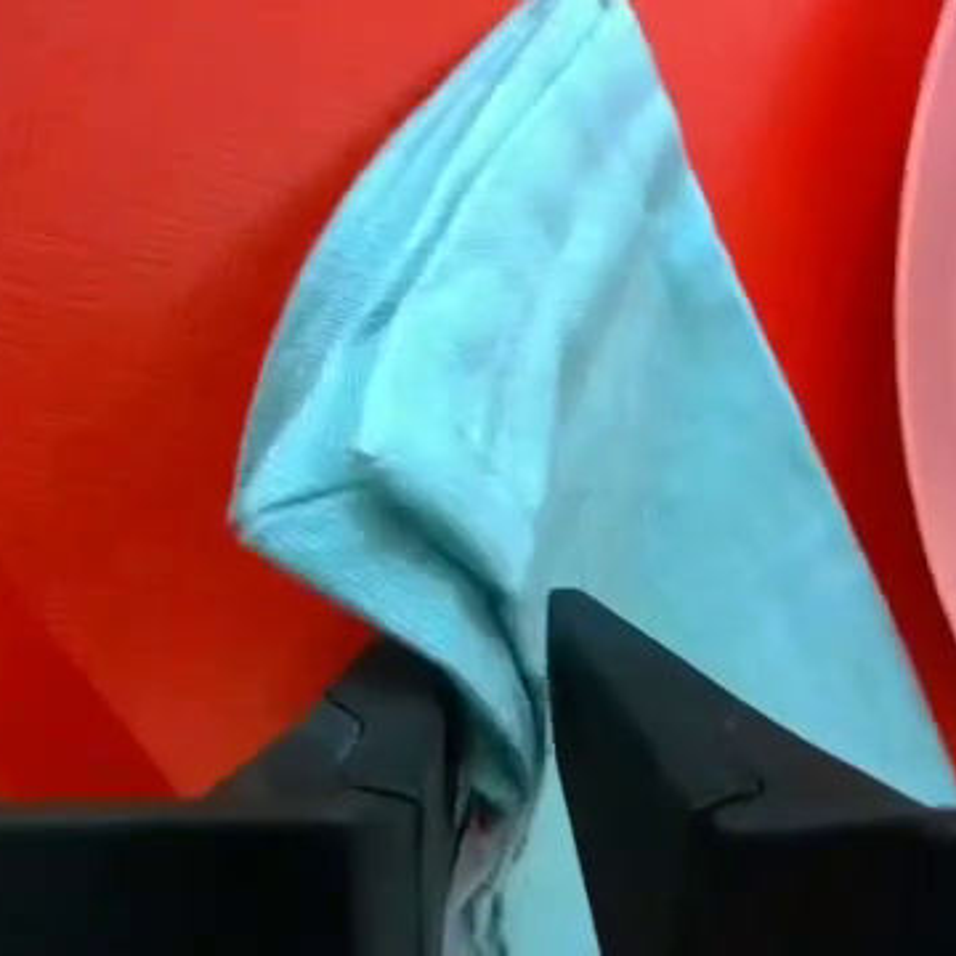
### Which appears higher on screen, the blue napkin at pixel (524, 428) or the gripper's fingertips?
The blue napkin at pixel (524, 428) is higher in the camera image.

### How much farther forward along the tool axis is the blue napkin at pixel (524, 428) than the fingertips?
12 millimetres from the fingertips.

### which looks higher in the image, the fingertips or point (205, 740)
The fingertips are higher in the image.

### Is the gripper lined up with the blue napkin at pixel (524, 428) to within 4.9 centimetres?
yes

